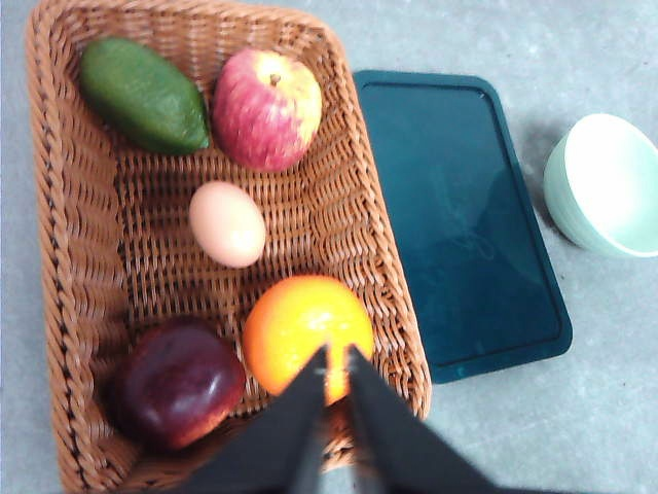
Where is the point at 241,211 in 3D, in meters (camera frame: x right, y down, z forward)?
(-0.062, -0.021, 0.288)

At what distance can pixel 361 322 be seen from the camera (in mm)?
274

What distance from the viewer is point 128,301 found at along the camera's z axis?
0.945 feet

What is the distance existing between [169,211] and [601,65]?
529 millimetres

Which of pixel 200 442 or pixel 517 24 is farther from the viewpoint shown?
pixel 517 24

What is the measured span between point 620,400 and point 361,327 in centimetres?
29.3

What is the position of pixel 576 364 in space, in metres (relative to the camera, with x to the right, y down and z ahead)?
(0.205, 0.104, 0.413)

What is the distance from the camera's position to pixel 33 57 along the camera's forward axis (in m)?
0.257

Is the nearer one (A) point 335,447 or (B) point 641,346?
(A) point 335,447

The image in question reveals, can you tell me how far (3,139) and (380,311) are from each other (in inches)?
10.47

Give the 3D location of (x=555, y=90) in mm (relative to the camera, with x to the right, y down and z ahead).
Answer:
(234, -172, 516)

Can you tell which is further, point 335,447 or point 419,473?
point 335,447

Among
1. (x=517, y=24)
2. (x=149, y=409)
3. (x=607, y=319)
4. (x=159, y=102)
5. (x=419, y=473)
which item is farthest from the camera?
(x=517, y=24)

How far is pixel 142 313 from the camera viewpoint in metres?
0.290

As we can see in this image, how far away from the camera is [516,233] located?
16.89 inches

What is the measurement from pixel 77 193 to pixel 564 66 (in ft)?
1.691

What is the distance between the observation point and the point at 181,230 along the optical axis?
0.313 metres

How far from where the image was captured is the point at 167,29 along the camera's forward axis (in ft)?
1.013

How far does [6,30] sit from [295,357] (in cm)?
30.1

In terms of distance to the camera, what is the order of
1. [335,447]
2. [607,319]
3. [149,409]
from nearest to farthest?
[149,409] < [335,447] < [607,319]

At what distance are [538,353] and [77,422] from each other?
33.6cm

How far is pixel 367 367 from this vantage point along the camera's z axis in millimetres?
110

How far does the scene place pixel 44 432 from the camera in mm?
263
